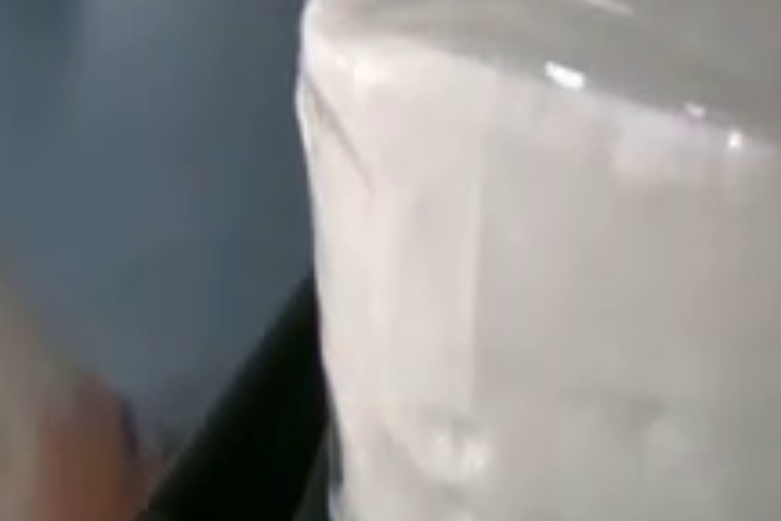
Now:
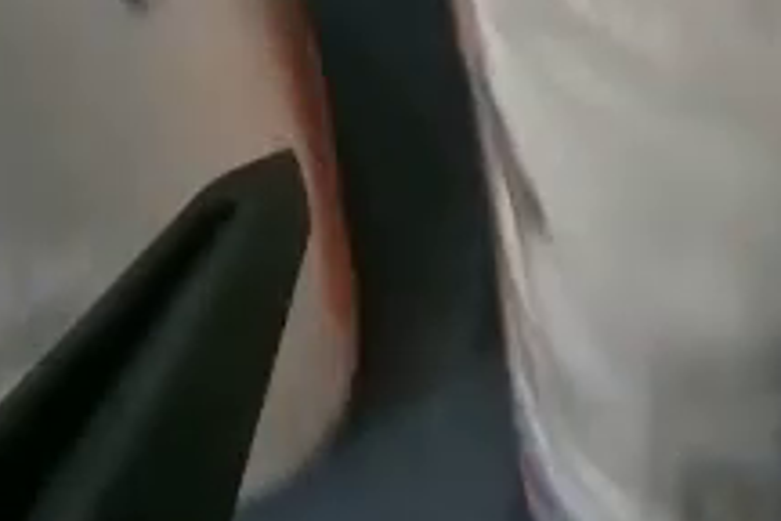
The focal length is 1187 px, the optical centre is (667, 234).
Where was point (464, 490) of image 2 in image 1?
out of view
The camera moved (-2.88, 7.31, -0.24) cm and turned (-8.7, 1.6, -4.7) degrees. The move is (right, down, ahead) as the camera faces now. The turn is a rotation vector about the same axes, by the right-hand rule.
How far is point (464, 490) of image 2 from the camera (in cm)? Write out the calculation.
Match in image 1: out of view, so can't triangulate
Estimated depth ≈ 21.4 cm
